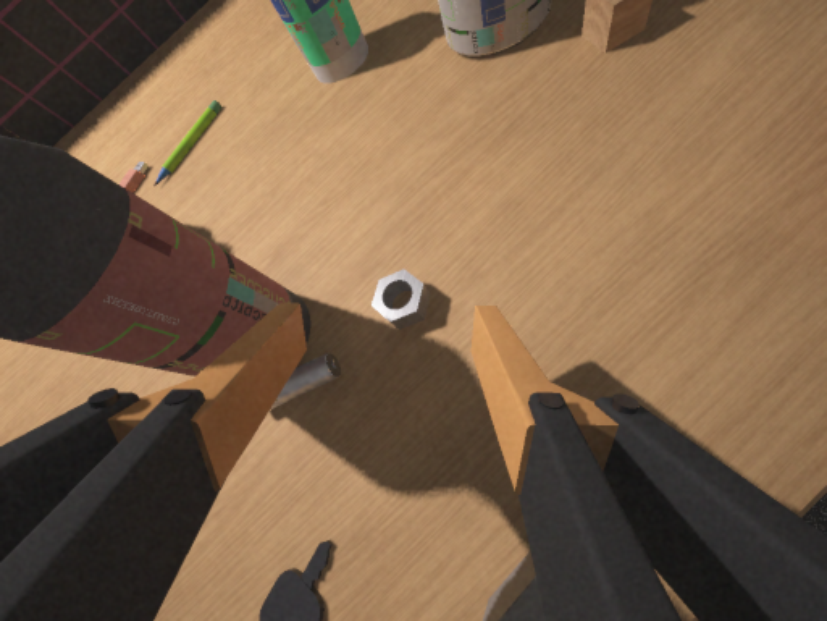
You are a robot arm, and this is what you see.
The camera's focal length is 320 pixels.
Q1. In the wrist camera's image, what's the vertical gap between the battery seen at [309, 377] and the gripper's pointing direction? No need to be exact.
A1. down by 0.04 metres

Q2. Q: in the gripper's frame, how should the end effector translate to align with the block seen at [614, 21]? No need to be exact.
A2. right by 0.12 metres and up by 0.13 metres

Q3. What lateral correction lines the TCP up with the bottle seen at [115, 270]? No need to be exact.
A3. left by 0.09 metres

